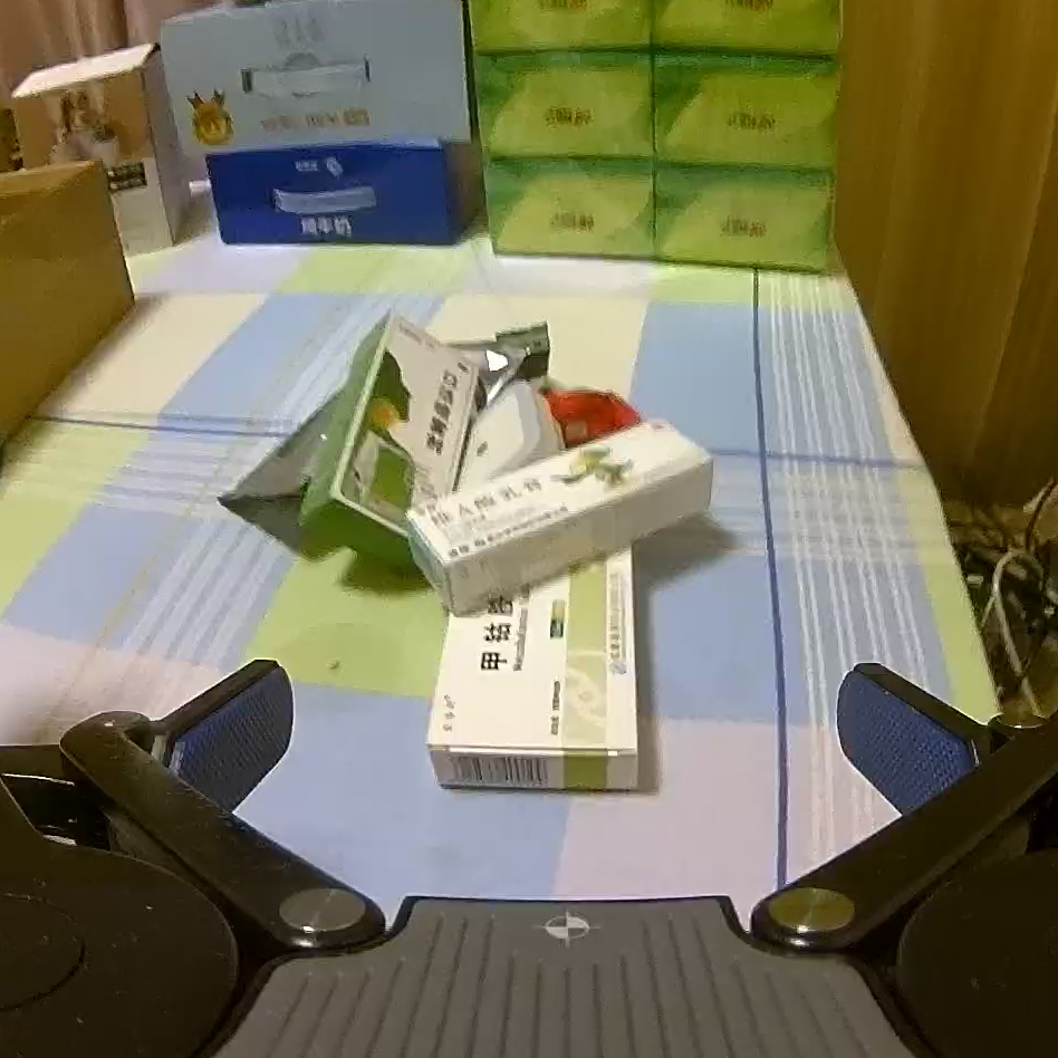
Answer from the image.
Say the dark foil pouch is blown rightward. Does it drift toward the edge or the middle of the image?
the middle
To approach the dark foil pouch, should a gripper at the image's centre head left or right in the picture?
left
